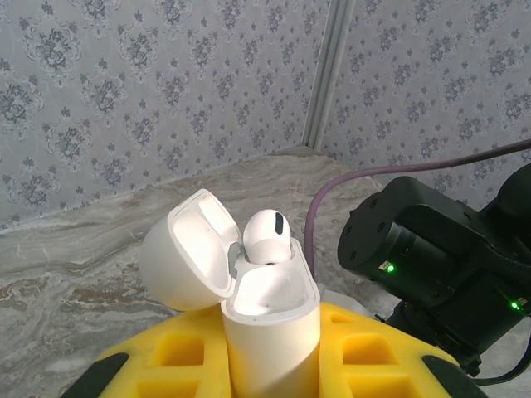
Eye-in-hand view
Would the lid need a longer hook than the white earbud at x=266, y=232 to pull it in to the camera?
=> no
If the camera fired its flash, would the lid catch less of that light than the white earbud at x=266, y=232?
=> no
